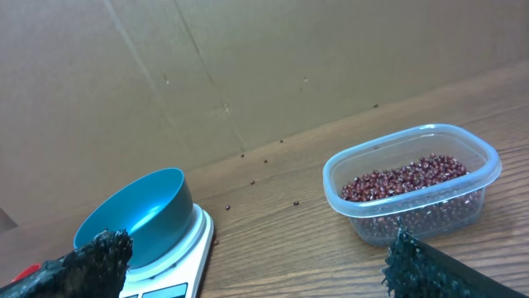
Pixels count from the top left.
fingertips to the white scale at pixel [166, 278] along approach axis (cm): 17
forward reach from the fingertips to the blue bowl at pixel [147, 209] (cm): 30
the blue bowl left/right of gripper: left
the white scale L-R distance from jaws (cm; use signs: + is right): -12
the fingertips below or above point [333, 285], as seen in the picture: above
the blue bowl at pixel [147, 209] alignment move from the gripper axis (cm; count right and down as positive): (-20, 22)
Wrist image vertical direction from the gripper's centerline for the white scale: down
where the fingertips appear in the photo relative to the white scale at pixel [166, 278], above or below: above
